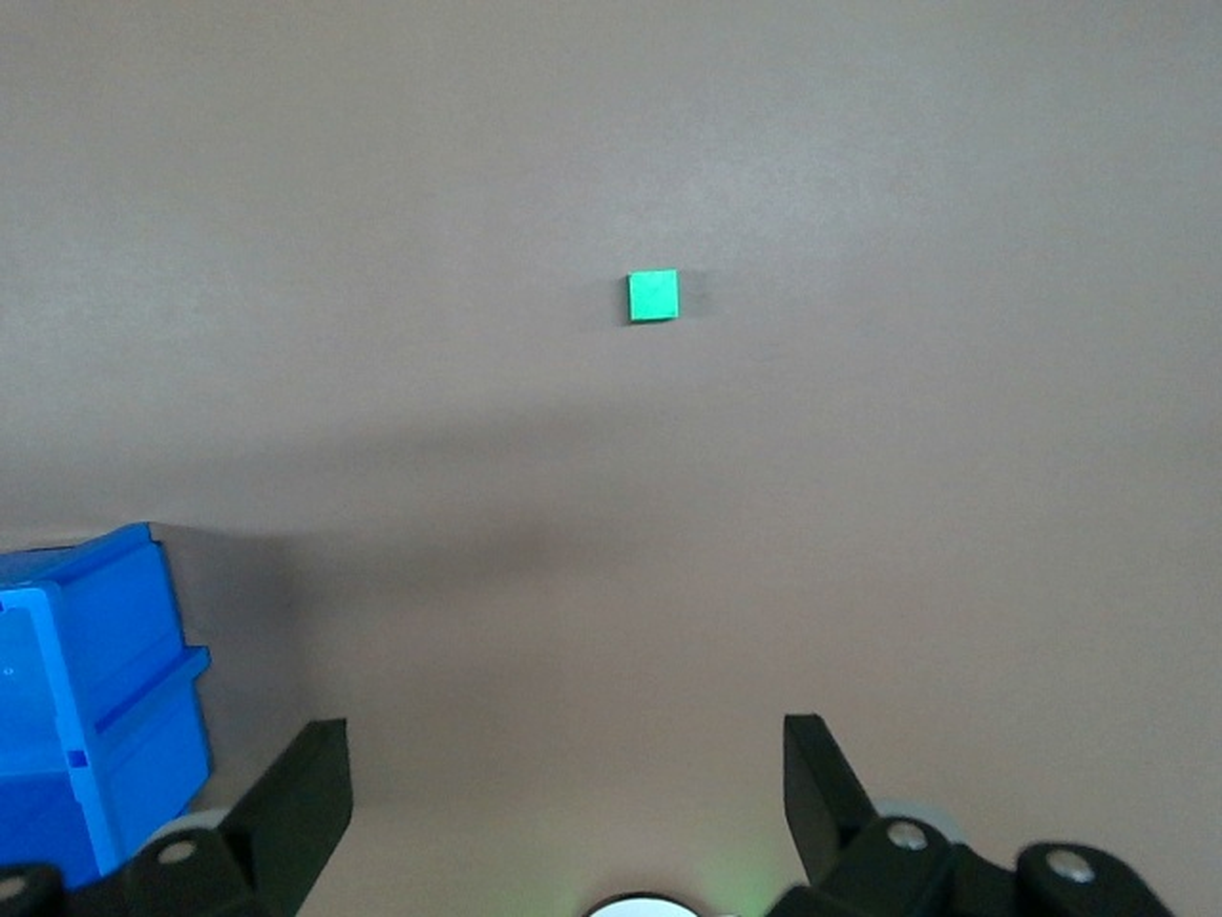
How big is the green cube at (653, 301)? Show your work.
Actual size ≈ 3.6 cm
Edges: (653, 270), (653, 319)
Size in pixels = 319 − 270 = 49 px
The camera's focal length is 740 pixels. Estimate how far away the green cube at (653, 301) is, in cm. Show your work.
Distance = focal length × actual size / size in pixels = 740 × 3.6 / 49 = 54.4 cm
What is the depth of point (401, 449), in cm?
60.4
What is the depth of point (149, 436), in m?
0.607
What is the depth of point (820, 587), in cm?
62.1
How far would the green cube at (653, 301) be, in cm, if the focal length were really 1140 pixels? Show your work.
Distance = focal length × actual size / size in pixels = 1140 × 3.6 / 49 = 83.8 cm
